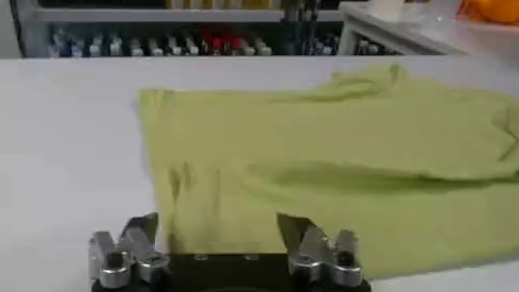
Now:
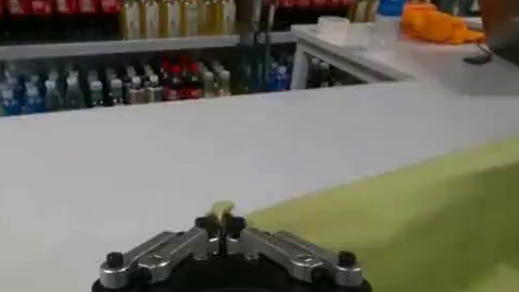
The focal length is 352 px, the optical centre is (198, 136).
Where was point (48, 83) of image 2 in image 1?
[92, 47]
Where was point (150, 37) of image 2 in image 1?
[193, 8]
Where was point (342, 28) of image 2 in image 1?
[395, 4]
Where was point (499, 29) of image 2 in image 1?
out of view
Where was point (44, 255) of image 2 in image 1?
[66, 165]
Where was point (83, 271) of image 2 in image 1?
[100, 180]
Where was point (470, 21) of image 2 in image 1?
out of view
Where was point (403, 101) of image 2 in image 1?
[453, 73]
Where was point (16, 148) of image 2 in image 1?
[53, 83]
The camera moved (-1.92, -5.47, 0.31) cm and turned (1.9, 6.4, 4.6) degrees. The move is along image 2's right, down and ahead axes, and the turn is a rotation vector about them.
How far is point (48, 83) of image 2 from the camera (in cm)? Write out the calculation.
Match in image 1: (92, 47)
Lens distortion: small
Corrected for the turn = (92, 47) rotated by (-1.9, -6.4, -4.6) degrees = (42, 67)
Disparity in y = 67 - 83 = -16 px
Pixels from centre = 67 - 136 = -69 px
Depth = (focal length × move down - pixels from centre × move ahead) / disparity = (352 × (-5.47) - (-69) × 0.31) / (-16) = (-1925.44 - (-21.39)) / (-16) = -1904.05 / (-16) = 119.0 cm
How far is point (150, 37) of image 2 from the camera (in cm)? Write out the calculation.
Match in image 1: (193, 8)
Lens distortion: small
Corrected for the turn = (193, 8) rotated by (-1.9, -6.4, -4.6) degrees = (144, 22)
Disparity in y = 22 - 37 = -15 px
Pixels from centre = 22 - 136 = -114 px
Depth = (focal length × move down - pixels from centre × move ahead) / disparity = (352 × (-5.47) - (-114) × 0.31) / (-15) = (-1925.44 - (-35.34)) / (-15) = -1890.1 / (-15) = 126.0 cm
